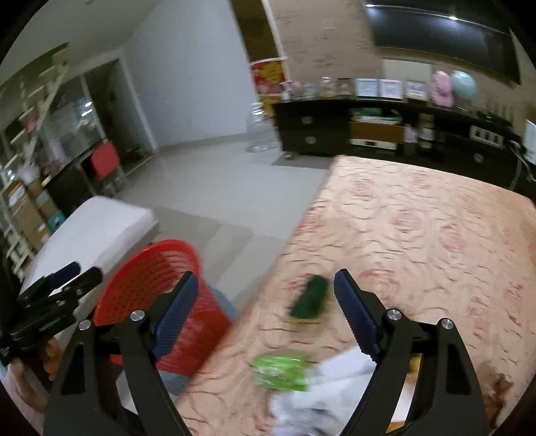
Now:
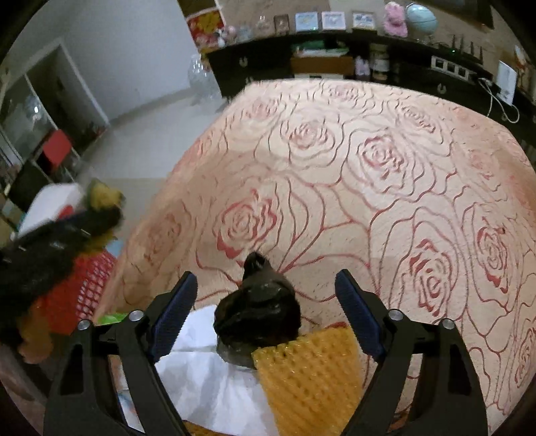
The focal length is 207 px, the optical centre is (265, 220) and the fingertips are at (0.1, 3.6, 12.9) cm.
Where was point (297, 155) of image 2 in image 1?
[401, 237]
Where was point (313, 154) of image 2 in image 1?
[411, 237]
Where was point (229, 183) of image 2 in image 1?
[358, 254]
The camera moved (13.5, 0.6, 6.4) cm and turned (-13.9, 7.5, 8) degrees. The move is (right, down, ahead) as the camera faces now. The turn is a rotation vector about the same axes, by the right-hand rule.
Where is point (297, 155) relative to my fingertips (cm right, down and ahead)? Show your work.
In image 1: (401, 237)
Lens distortion: too large to triangulate
Depth by eye ≈ 22.4 cm
Right of the camera ≈ 3.5 cm
Down from the camera ≈ -7.4 cm
From the fingertips = (right, down, depth) − fingertips = (3.5, -7.4, 22.4) − (0.1, 3.6, 12.9) = (3.4, -11.0, 9.5) cm
Is that point where the fingertips would close? no
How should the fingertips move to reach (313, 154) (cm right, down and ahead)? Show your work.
In image 1: (411, 237)
Lens distortion: too large to triangulate
Depth by eye ≈ 22.0 cm
Right of the camera ≈ 5.3 cm
Down from the camera ≈ -7.4 cm
From the fingertips = (right, down, depth) − fingertips = (5.3, -7.4, 22.0) − (0.1, 3.6, 12.9) = (5.2, -11.0, 9.1) cm
Is that point where the fingertips would close? no
